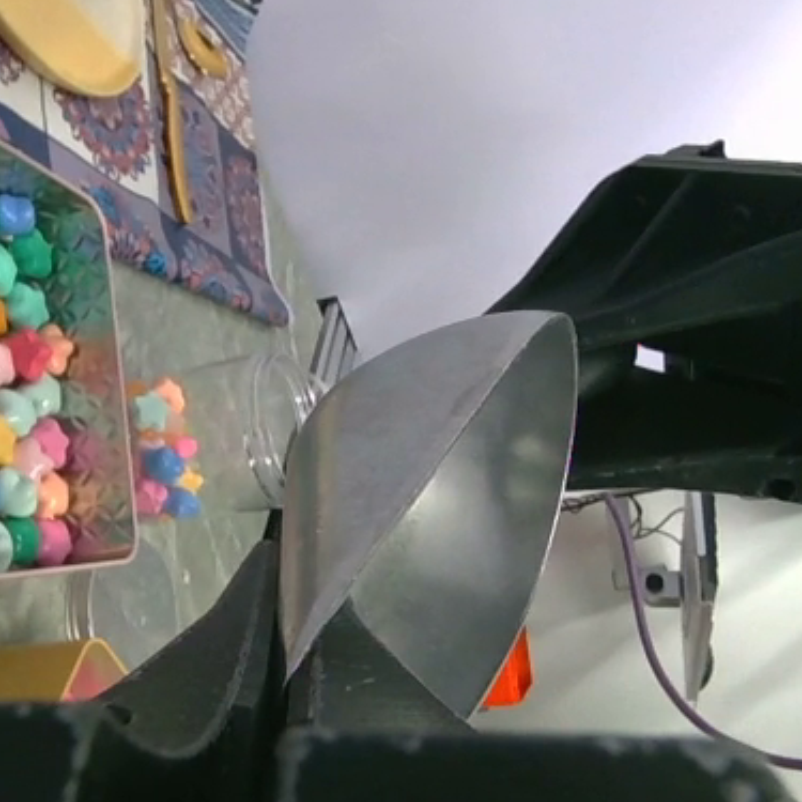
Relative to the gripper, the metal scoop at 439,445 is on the right.
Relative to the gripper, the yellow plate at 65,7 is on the left.
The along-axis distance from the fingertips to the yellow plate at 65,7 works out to 41.0cm.
